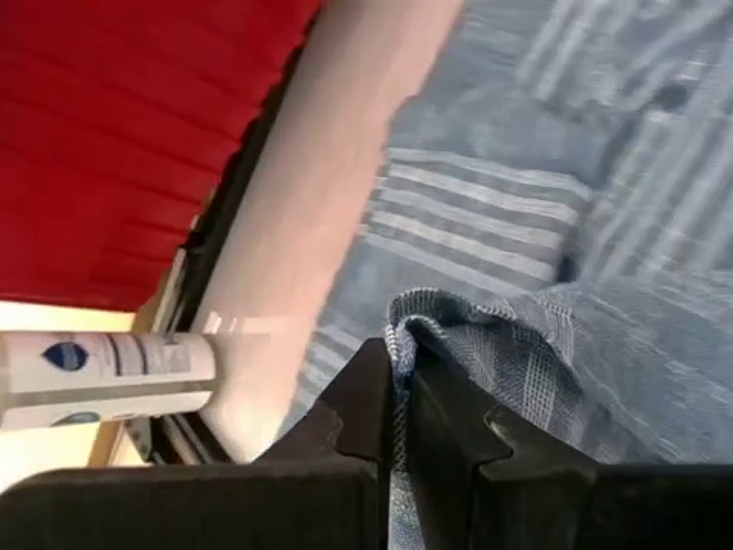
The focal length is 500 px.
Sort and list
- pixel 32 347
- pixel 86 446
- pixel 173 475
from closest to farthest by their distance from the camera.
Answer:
pixel 173 475 < pixel 32 347 < pixel 86 446

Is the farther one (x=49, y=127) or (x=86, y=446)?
(x=86, y=446)

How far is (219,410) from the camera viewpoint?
450mm

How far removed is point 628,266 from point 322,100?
0.264 metres

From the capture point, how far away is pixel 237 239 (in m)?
0.457

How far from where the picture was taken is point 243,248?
0.449 m

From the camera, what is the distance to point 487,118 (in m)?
0.310

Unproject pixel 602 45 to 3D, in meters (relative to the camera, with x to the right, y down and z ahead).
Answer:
(0.127, -0.124, 0.270)

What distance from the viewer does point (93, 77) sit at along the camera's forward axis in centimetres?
30.6

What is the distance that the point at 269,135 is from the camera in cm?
44.0

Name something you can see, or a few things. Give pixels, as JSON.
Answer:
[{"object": "striped cloth", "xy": [481, 344]}]

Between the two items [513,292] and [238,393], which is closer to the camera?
[513,292]

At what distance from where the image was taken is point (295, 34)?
14.47 inches

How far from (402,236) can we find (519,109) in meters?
0.108

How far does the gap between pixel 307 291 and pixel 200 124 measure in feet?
0.497

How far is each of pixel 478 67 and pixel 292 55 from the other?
179 mm

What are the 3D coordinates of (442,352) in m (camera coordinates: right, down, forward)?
(0.015, 0.015, 0.098)

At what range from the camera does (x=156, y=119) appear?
1.141ft
